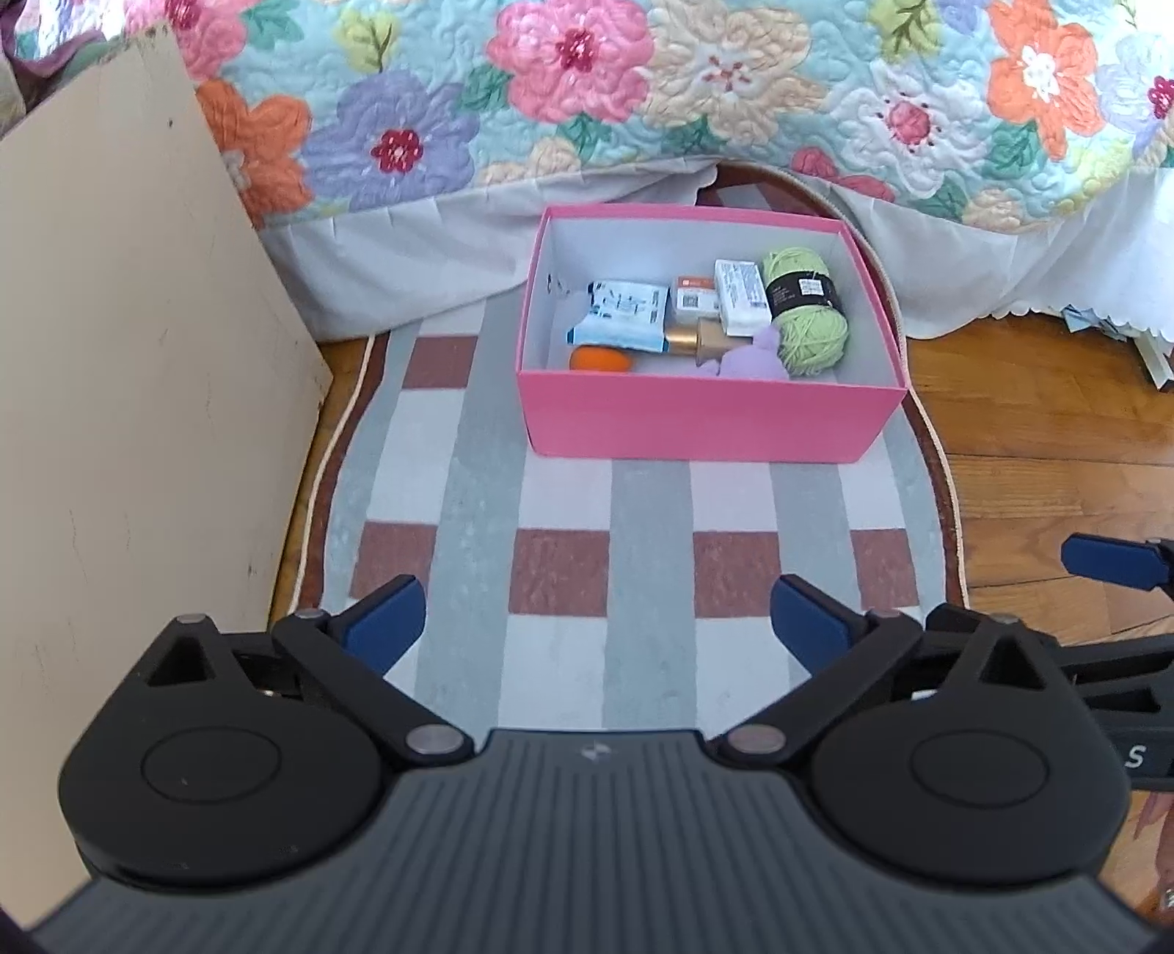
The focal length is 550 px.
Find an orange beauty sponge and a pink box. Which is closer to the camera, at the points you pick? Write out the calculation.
Orange beauty sponge: pixel (588, 356), depth: about 46.0 cm
Pink box: pixel (658, 412), depth: about 39.2 cm
Depths: 39.2 < 46.0
Closer to the camera: pink box
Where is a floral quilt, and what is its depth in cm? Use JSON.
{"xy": [988, 114], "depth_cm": 29.1}
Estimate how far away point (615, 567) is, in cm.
40.3
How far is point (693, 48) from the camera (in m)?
0.347
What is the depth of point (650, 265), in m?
0.521
